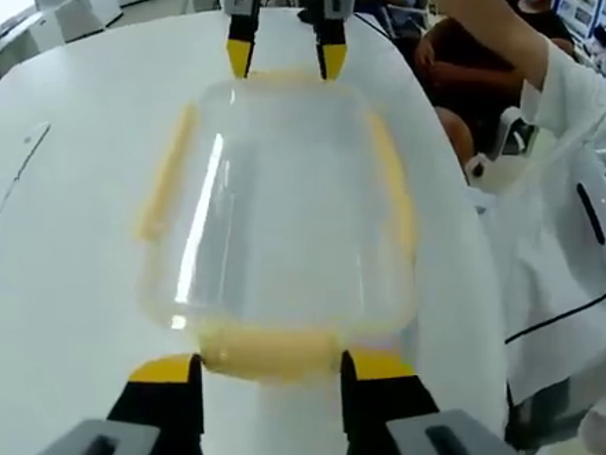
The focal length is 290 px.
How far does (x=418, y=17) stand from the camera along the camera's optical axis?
3.983 feet

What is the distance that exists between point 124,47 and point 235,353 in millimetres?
605

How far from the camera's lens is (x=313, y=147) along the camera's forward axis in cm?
26.9

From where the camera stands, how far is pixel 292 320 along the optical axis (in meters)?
0.184

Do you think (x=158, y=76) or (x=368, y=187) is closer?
(x=368, y=187)

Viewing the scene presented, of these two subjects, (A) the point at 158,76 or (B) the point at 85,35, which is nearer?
(A) the point at 158,76

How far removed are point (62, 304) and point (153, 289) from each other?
0.287 feet

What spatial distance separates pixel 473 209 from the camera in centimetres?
24.5

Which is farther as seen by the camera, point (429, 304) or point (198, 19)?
point (198, 19)

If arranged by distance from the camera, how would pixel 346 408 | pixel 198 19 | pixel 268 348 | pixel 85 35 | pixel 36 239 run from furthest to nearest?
pixel 85 35 → pixel 198 19 → pixel 36 239 → pixel 268 348 → pixel 346 408

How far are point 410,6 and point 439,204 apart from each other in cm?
149.8

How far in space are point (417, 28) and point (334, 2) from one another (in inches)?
62.52

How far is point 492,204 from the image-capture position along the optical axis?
463 mm

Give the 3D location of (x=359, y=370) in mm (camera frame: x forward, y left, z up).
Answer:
(93, -21, -50)

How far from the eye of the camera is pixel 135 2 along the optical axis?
2626 mm

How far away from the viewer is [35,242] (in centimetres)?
19.1

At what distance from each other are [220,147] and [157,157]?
65 millimetres

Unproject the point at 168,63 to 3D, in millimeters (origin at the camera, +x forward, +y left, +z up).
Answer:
(359, 200, 252)

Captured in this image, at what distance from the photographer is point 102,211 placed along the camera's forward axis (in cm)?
21.6

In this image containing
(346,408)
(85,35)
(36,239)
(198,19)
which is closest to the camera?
(346,408)

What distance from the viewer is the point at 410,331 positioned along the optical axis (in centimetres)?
18.5

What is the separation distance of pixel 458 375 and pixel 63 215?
366 millimetres

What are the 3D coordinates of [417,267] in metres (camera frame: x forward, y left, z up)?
(0.211, -0.088, -0.031)
